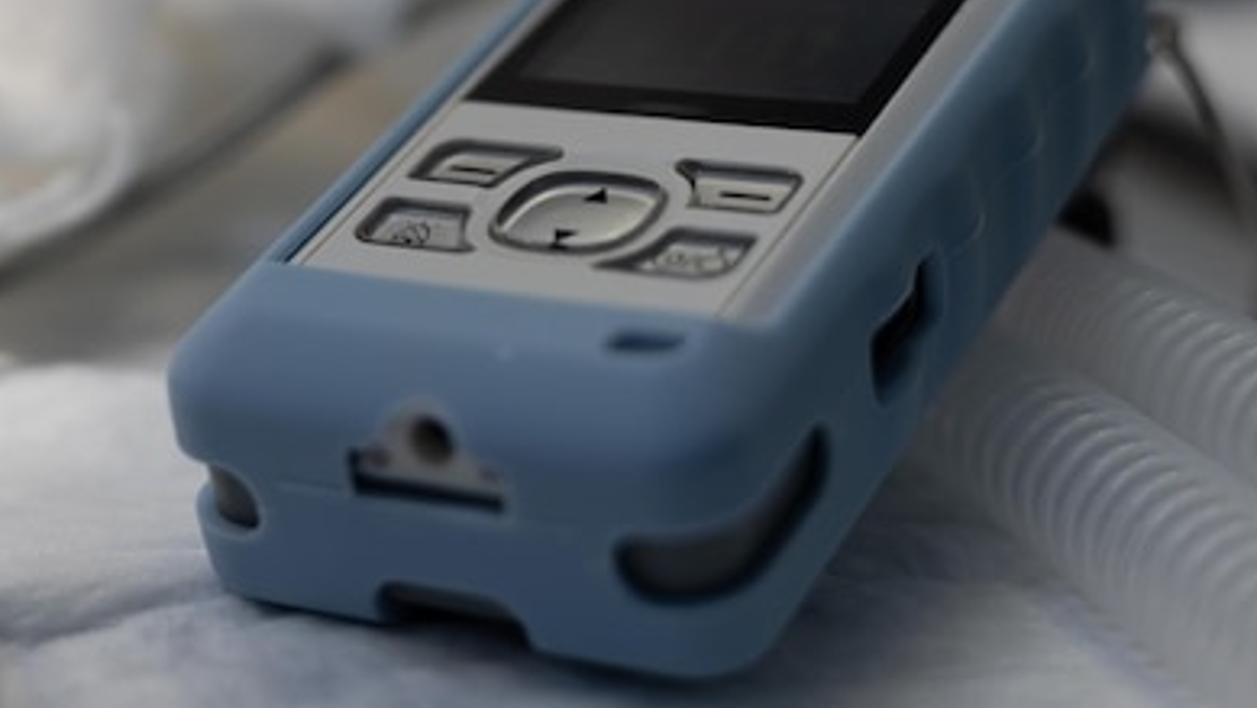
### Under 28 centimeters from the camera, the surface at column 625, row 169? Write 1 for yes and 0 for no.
0

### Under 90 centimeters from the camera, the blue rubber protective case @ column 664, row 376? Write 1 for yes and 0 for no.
1

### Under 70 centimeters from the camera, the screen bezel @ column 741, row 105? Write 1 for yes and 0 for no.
1

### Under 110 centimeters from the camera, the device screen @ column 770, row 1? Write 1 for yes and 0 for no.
1

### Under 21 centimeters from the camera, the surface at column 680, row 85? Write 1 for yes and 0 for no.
0

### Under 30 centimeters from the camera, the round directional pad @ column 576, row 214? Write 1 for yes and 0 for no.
0

